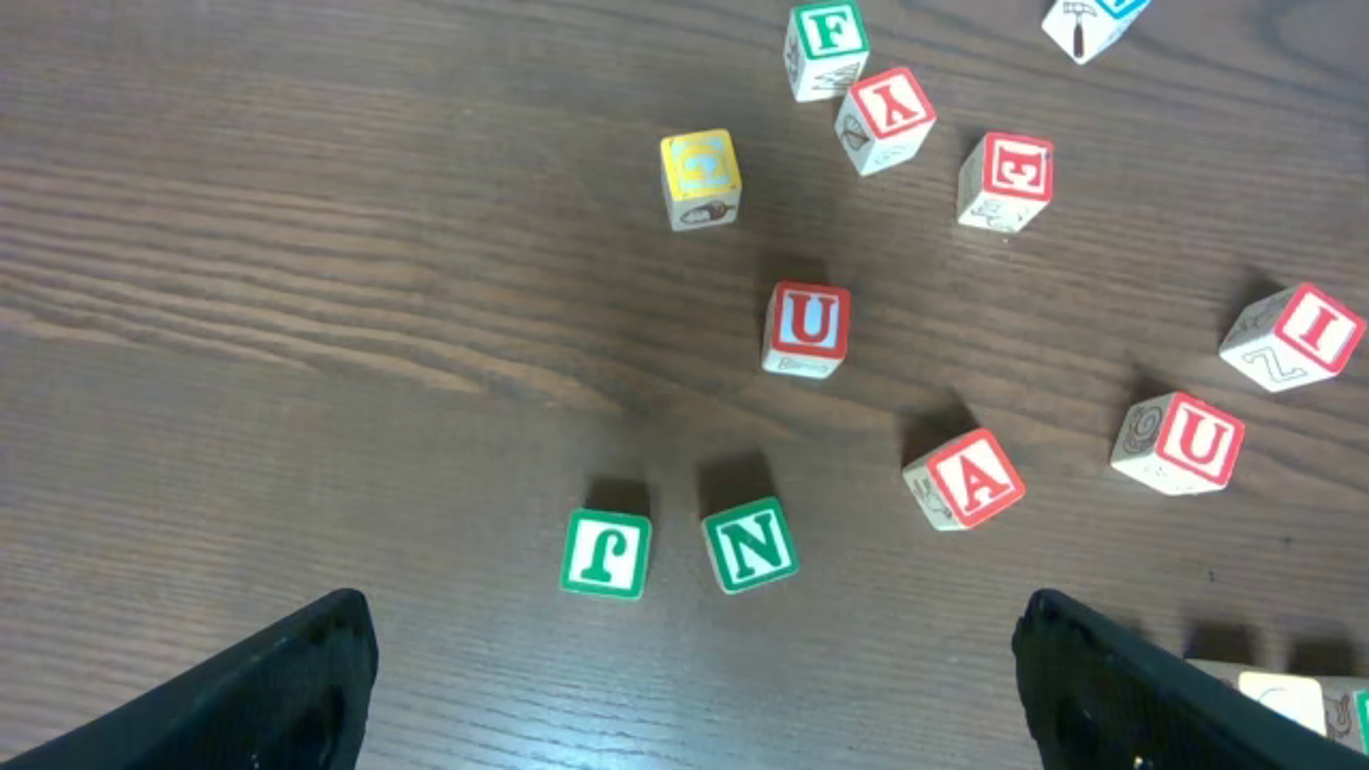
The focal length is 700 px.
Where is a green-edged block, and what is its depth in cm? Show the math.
Position in the image: (754, 555)
Edge pixels: (711, 558), (790, 532)
Size in pixels = sqrt((790 - 711)^2 + (558 - 532)^2) = 83 px
True size ≈ 3.1 cm
Distance from the camera = focal length * true size / size in pixels = 700 * 3.1 / 83 = 26.1 cm
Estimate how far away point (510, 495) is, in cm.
29.0
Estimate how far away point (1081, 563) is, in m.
0.289
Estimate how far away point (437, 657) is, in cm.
27.4
